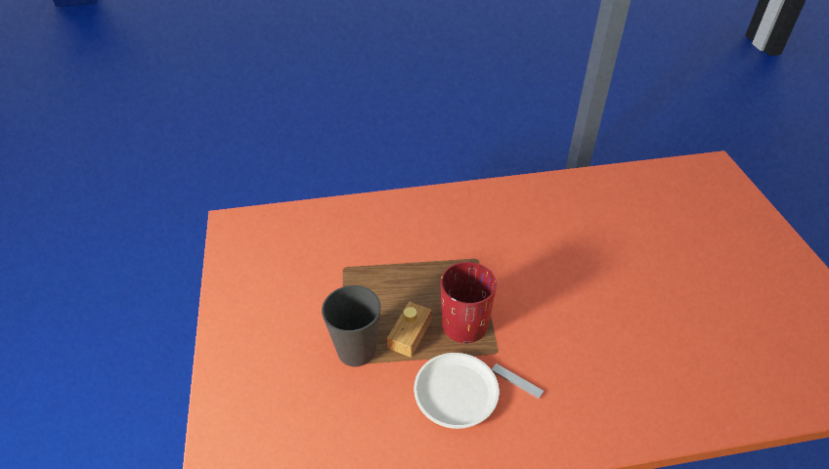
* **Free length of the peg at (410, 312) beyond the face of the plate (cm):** 1.4
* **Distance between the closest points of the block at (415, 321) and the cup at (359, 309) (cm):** 1.6
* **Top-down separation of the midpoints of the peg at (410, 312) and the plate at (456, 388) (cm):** 14.7
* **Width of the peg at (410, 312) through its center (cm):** 2.2
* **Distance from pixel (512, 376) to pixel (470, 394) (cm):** 7.5
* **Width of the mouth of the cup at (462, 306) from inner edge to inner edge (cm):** 8.5
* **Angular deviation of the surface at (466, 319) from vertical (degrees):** 3
